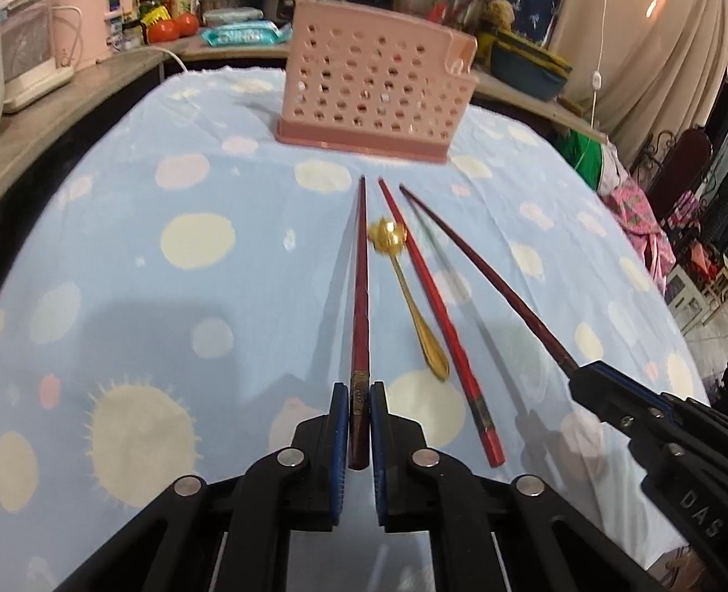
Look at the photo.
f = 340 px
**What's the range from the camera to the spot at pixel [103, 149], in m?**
0.250

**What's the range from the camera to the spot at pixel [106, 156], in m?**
0.243

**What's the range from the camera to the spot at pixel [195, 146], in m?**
0.267

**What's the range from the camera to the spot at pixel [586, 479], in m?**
0.153

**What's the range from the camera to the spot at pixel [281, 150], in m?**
0.286

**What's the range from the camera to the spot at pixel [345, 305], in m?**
0.197

